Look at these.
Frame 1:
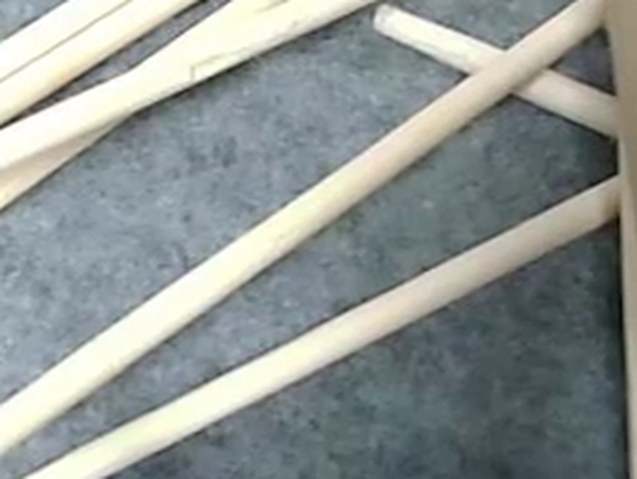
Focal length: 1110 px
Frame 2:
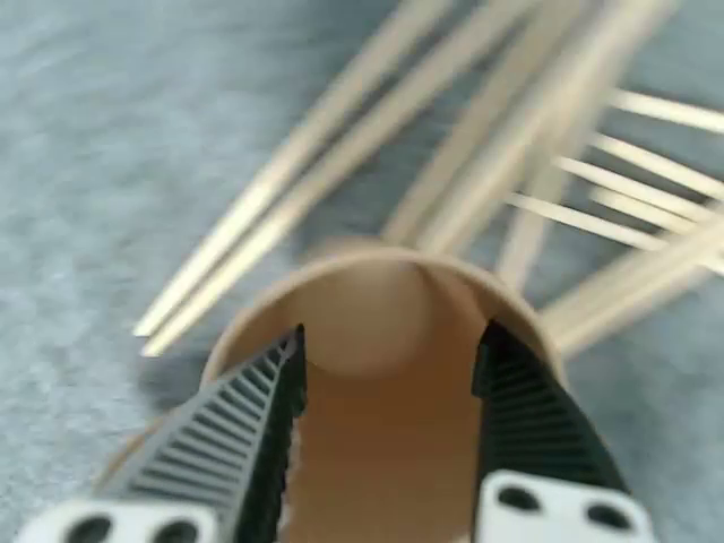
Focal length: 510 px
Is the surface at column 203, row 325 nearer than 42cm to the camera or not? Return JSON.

{"result": true}

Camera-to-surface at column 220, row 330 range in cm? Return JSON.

{"result_cm": 20.7}

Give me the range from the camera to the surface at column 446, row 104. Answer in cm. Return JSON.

{"result_cm": 17.6}

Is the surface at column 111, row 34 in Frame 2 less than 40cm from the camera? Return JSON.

{"result": true}

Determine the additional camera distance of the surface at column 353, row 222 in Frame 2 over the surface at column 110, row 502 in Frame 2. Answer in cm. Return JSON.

{"result_cm": 11.6}

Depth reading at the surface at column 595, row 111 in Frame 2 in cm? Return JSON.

{"result_cm": 17.5}

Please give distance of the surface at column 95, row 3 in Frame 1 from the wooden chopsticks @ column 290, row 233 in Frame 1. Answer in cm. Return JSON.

{"result_cm": 5.0}

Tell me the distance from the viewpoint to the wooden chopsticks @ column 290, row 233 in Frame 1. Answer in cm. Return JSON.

{"result_cm": 16.5}

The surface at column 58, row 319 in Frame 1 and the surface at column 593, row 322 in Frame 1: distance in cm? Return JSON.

{"result_cm": 7.7}

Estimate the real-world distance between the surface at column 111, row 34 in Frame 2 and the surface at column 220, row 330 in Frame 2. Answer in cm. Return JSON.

{"result_cm": 11.2}

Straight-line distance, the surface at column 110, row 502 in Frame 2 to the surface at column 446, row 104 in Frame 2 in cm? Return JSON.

{"result_cm": 15.2}

